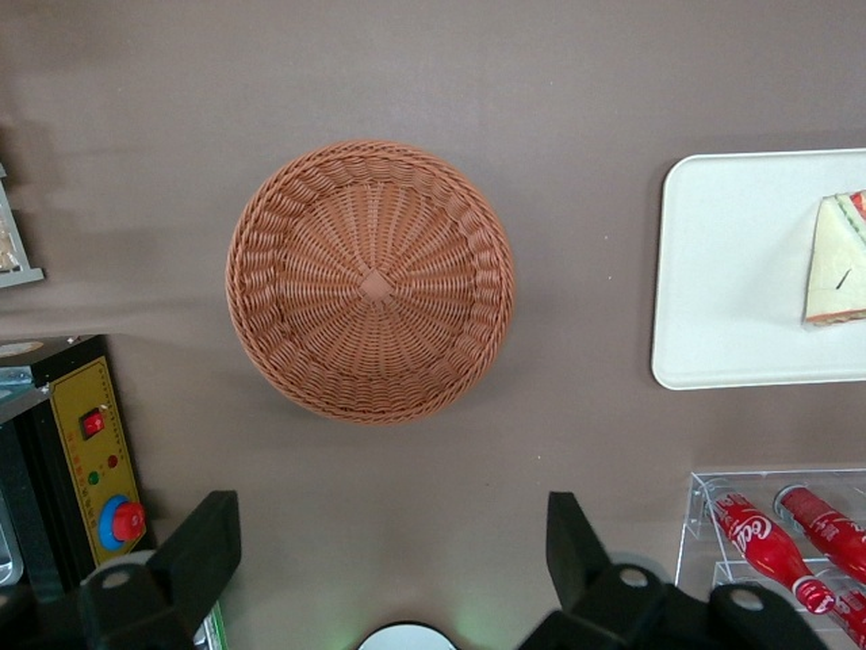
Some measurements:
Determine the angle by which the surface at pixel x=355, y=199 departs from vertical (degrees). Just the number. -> 82
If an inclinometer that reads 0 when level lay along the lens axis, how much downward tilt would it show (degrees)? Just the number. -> 76
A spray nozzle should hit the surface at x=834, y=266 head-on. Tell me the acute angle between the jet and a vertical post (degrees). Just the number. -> 74
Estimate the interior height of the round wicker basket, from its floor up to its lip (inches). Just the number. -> 2.0
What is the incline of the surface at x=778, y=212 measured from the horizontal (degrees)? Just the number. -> 0
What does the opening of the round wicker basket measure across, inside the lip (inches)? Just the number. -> 10.7
